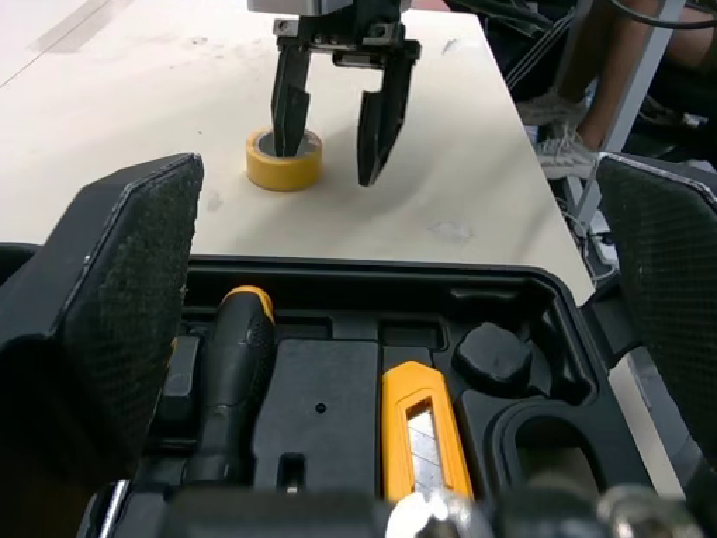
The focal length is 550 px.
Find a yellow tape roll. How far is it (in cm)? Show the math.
Pixel: (273, 173)
Edge pixels: (246, 160), (319, 160)
Size in pixels = 319 − 246 = 73 px
Actual size ≈ 4.5 cm
Distance = focal length × actual size / size in pixels = 550 × 4.5 / 73 = 33.9 cm
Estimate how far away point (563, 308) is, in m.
0.222
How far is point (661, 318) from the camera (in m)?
0.079
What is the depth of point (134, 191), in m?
0.072
